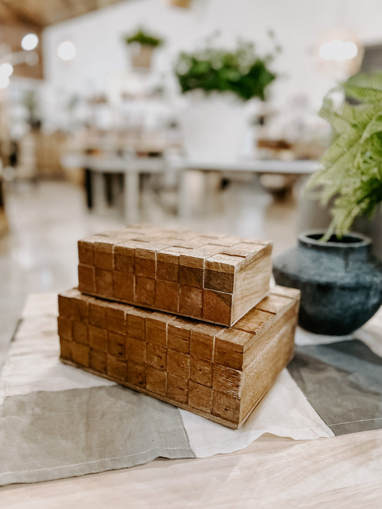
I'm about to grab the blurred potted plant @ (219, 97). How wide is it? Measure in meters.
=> 0.39
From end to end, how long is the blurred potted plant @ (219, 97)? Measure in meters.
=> 0.57
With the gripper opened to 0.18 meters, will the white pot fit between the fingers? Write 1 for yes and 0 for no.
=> 0
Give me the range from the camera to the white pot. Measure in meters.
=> 2.60
